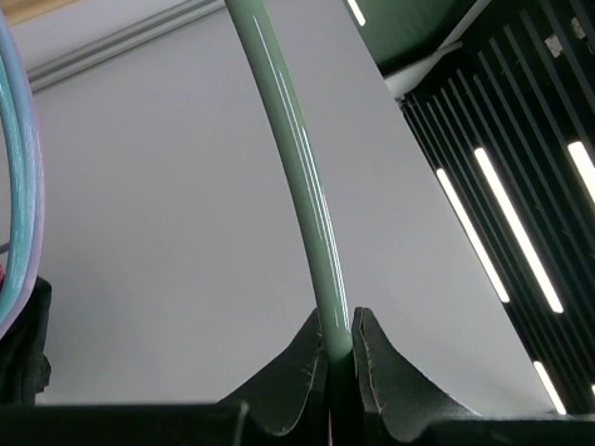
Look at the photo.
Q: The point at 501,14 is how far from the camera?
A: 226.7 cm.
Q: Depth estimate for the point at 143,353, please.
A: 90.5 cm.
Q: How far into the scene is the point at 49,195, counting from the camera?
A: 92.0 cm.
